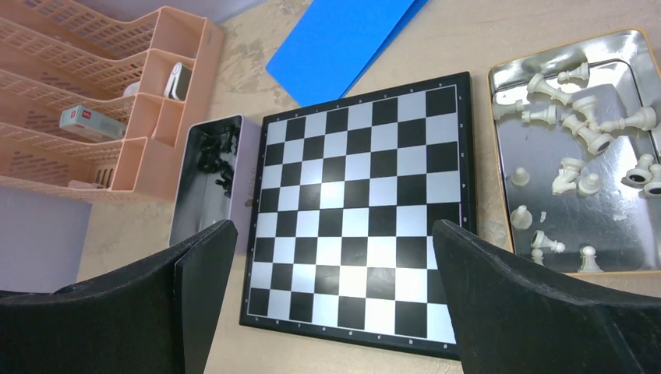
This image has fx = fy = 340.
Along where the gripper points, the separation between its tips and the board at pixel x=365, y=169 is 179 mm.
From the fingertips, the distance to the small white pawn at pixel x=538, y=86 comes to 278 mm.
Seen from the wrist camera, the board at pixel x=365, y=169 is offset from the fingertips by 35 mm right.
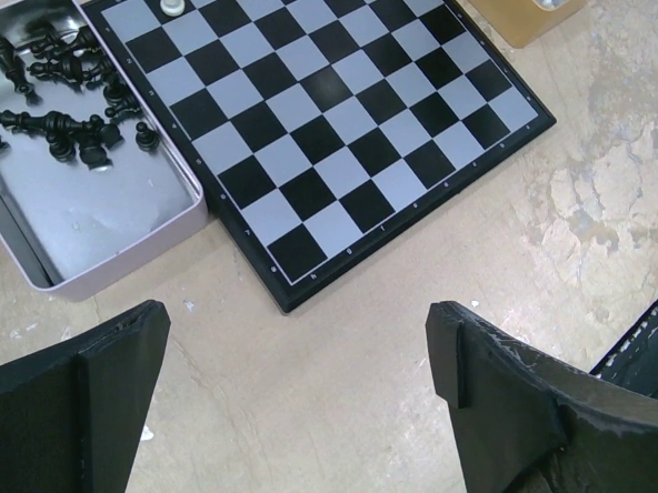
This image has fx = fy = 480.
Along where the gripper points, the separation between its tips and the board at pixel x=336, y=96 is 250 mm.
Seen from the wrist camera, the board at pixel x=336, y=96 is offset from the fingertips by 14 mm right.
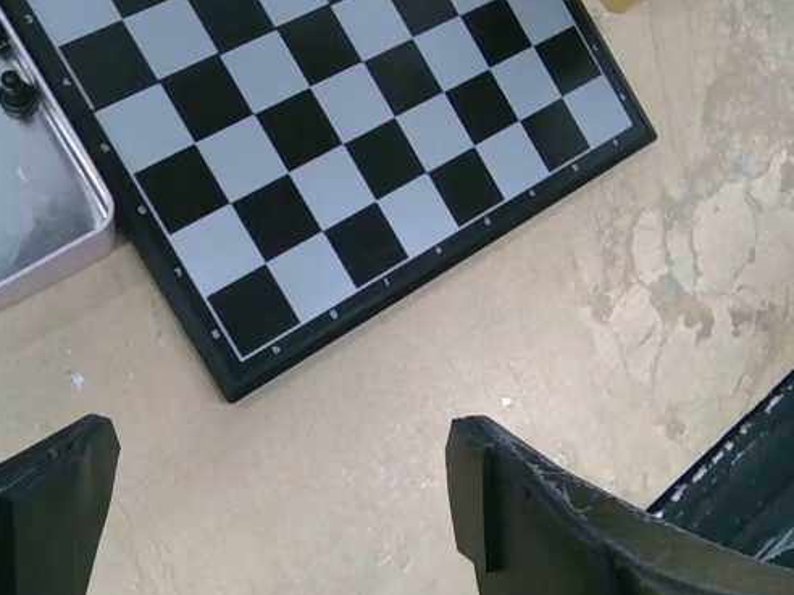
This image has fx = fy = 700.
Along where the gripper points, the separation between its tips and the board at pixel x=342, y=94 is 225 mm.
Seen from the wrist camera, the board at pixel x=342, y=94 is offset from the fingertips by 16 mm right.
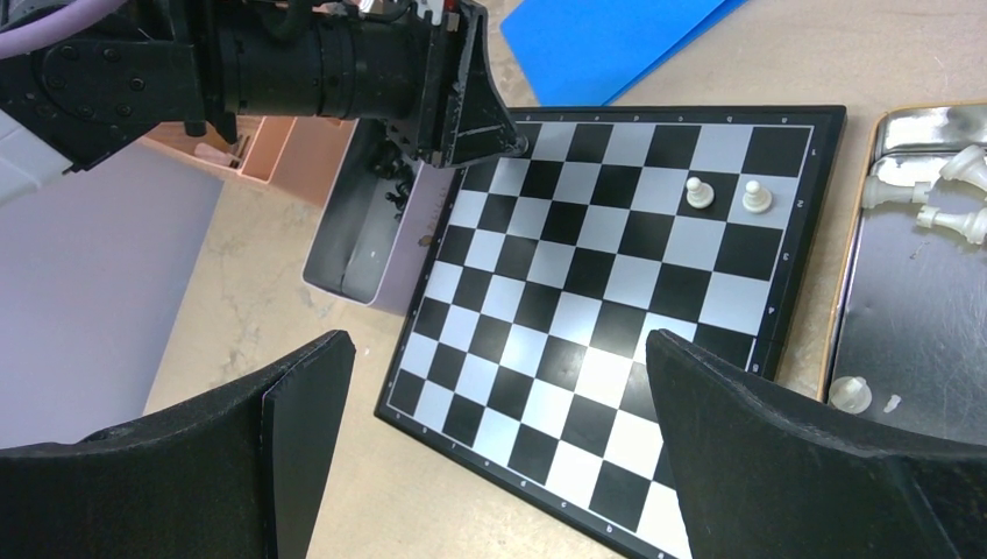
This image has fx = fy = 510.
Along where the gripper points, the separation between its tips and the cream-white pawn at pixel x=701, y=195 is 154 mm.
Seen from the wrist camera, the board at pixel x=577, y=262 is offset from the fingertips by 54 mm right.
